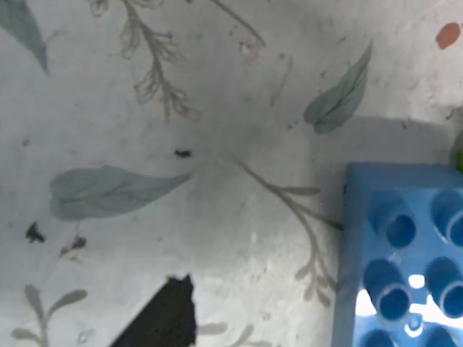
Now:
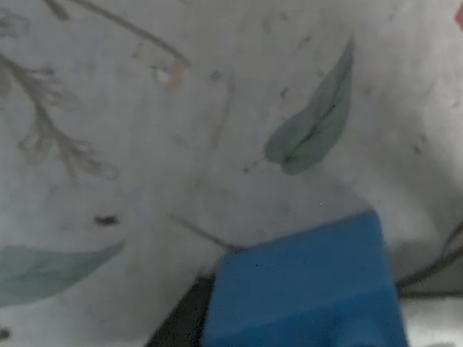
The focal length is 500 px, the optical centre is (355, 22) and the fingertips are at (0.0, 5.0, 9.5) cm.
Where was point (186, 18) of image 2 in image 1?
[269, 13]
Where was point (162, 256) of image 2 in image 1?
[217, 187]
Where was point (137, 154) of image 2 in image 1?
[217, 104]
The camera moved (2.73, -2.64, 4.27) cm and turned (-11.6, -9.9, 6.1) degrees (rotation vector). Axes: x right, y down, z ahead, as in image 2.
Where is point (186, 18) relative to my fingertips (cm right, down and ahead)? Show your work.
Match in image 1: (269, 13)
Lens distortion: small
Corrected for the turn = (269, 13) rotated by (11.6, 9.9, -6.1) degrees = (349, -84)
Disparity in x = 349 − 186 = 163 px
Pixels from centre = 349 − 355 = -6 px
Depth = (focal length × move right − pixels from centre × move ahead) / disparity = (500 × 2.73 − (-6) × 4.27) / 163 = (1365 − (-25.62)) / 163 = 1390.62 / 163 = 8.5 cm
Right of the camera = (x − centre x) × depth / focal length = (186 − 355) × 8.5 / 500 = -2.9 cm
Down from the camera = (y − centre y) × depth / focal length = (18 − 22) × 8.5 / 500 = -0.1 cm
Offset = (right, down, depth) − fingertips = (-2.9, -0.1, 8.5) − (0.0, 5.0, 9.5) = (-2.9, -5.1, -1.0) cm
Between the fingers? no
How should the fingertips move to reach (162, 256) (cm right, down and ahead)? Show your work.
Match in image 1: (217, 187)
Lens distortion: small
Corrected for the turn = (217, 187) rotated by (11.6, 9.9, -6.1) degrees = (322, 85)
Disparity in y = 85 − 256 = -171 px
Pixels from centre = 85 − 22 = 63 px
Depth = (focal length × move down − pixels from centre × move ahead) / disparity = (500 × (-2.64) − 63 × 4.27) / (-171) = (-1320 − 269.01) / (-171) = -1589.01 / (-171) = 9.3 cm
Right of the camera ≈ -3.6 cm
Down from the camera ≈ 4.1 cm
Offset = (right, down, depth) − fingertips = (-3.6, 4.1, 9.3) − (0.0, 5.0, 9.5) = (-3.6, -0.9, -0.2) cm
Between the fingers? maybe
